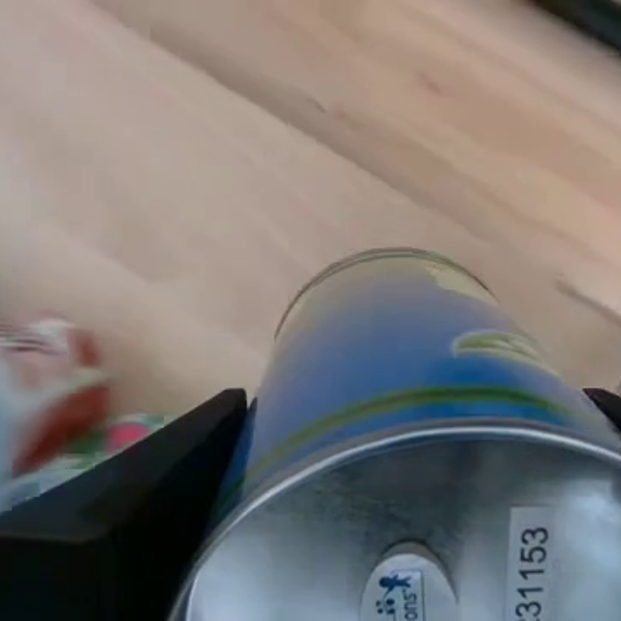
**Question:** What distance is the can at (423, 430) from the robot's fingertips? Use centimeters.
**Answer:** 5.2 cm.

